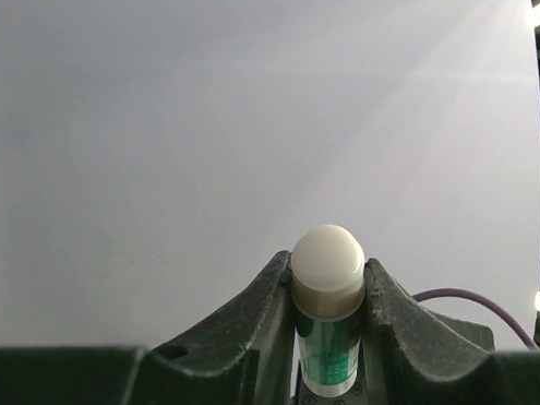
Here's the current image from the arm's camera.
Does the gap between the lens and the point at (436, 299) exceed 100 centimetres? no
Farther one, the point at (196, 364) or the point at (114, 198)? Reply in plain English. The point at (114, 198).
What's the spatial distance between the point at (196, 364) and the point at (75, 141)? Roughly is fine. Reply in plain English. Around 81 centimetres.
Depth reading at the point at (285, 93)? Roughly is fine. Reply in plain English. Looks like 80 centimetres.
